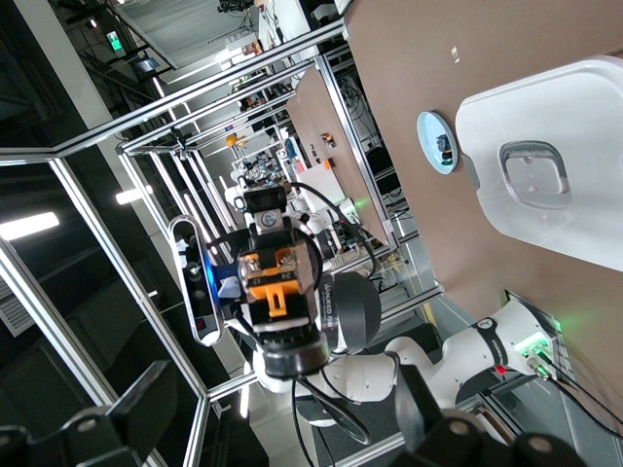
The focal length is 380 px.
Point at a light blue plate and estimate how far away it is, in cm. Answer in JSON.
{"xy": [431, 124], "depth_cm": 102.0}
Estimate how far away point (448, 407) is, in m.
0.921
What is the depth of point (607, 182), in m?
0.389
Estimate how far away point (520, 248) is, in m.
0.910
